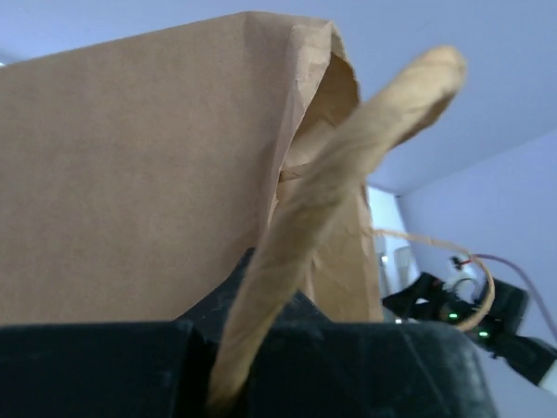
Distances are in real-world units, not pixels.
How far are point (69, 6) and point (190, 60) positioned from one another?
282 mm

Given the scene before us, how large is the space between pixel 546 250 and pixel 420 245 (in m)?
0.283

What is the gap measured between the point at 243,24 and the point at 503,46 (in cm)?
50.9

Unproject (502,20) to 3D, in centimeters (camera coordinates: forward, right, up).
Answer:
(47.9, 29.7, 24.9)

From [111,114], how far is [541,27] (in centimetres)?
58.7

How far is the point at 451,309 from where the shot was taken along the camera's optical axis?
644mm

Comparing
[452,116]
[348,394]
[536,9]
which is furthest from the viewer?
[452,116]

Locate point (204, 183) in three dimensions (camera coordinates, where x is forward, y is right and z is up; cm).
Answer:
(16.3, -3.3, 1.2)

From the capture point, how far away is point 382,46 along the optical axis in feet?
1.604

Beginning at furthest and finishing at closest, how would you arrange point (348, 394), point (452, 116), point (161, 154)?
point (452, 116) > point (161, 154) > point (348, 394)

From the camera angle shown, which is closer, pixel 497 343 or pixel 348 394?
pixel 348 394

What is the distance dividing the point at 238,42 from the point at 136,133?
0.221 ft

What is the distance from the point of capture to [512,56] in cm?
55.0

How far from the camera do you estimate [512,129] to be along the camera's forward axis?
77.8 cm

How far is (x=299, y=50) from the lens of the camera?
5.92 inches

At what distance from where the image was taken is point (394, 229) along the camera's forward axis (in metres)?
0.950

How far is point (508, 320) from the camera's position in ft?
1.907

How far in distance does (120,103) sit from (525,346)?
2.099 feet

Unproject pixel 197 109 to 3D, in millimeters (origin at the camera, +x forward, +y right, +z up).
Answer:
(175, -39, 48)

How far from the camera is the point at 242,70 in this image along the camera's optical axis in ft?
0.574

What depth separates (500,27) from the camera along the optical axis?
19.27 inches

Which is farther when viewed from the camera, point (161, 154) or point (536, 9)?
point (536, 9)

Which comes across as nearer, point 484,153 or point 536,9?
point 536,9
